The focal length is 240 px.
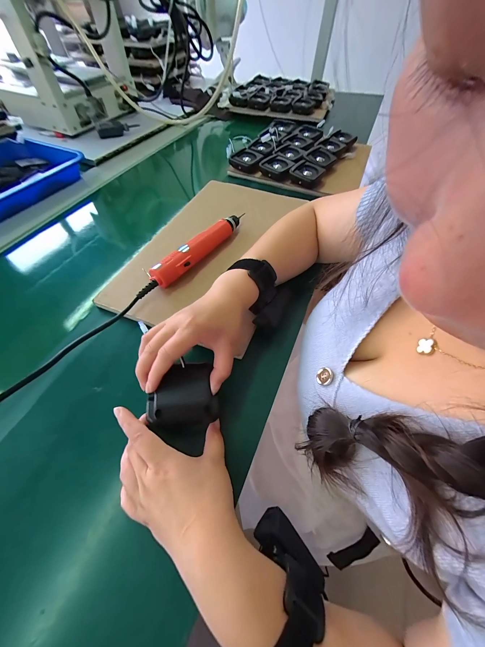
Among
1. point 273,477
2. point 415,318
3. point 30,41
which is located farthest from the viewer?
point 30,41

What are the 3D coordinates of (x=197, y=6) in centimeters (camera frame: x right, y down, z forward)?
(-14.5, -102.1, 77.9)

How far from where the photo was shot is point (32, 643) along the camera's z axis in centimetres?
50.6

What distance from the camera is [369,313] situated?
0.230 meters

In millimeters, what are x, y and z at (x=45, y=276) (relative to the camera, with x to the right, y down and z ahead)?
(-860, -206, 1056)

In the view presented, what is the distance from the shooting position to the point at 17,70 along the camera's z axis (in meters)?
0.712

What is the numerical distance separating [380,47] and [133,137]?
1.154 metres

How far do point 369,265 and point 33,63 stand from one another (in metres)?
0.882

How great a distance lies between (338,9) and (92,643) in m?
1.945

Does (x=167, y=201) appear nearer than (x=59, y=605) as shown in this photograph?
No

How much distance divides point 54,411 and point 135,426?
576mm

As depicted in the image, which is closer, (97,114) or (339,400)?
(339,400)

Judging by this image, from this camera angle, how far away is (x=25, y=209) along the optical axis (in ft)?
1.648

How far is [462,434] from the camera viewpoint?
0.144 m

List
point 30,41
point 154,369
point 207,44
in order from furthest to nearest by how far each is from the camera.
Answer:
point 207,44 → point 30,41 → point 154,369

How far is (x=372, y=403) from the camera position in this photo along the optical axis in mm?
193

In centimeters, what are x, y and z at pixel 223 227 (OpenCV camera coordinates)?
(-3.3, -16.9, 42.6)

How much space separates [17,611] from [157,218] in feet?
3.945

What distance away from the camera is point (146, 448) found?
216 mm

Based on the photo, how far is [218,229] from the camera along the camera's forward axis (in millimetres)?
420

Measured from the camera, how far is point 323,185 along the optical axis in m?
0.567

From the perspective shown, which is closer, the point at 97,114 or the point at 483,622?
the point at 483,622

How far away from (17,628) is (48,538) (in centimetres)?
14.4
